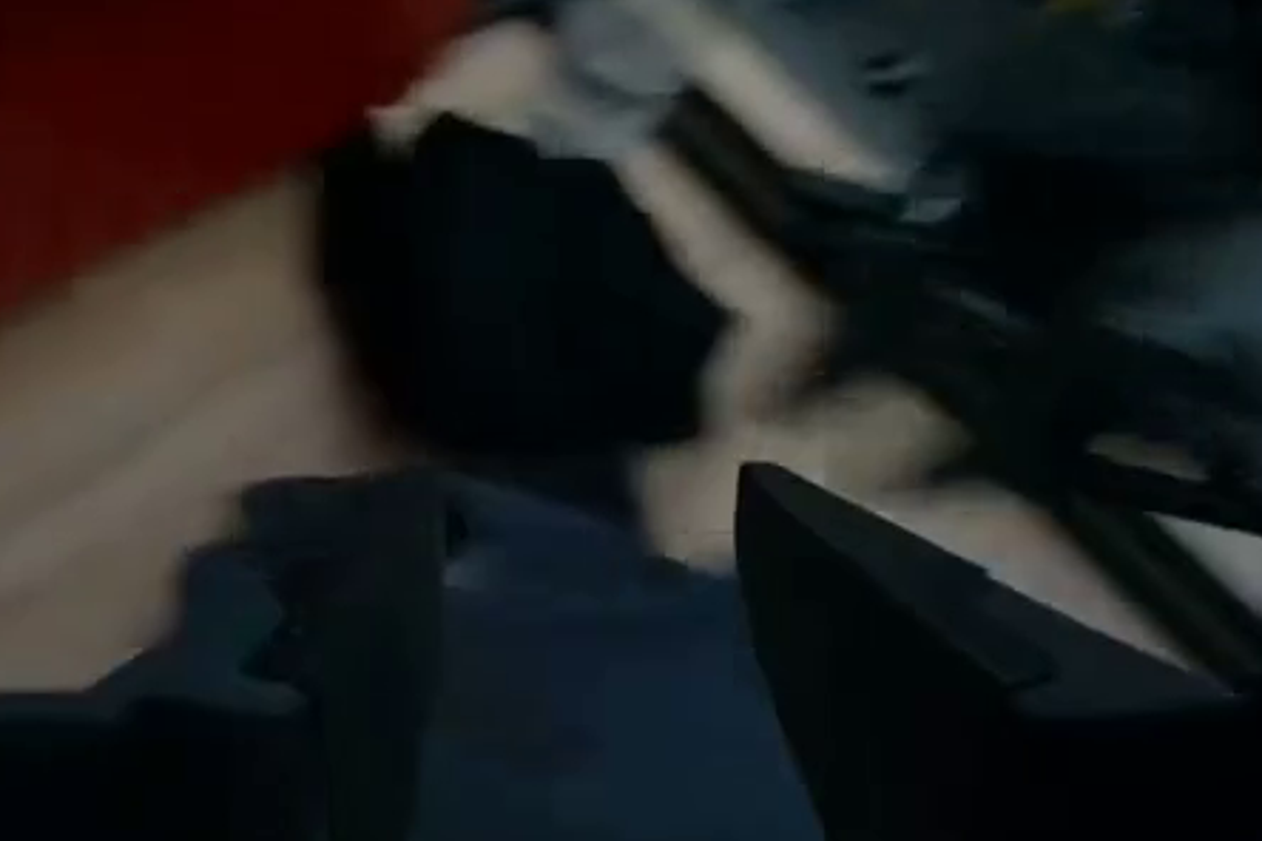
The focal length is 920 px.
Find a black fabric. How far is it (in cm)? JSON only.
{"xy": [527, 325], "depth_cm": 48.7}
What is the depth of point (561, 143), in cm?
61.7
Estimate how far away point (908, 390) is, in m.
0.652
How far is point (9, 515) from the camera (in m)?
0.391
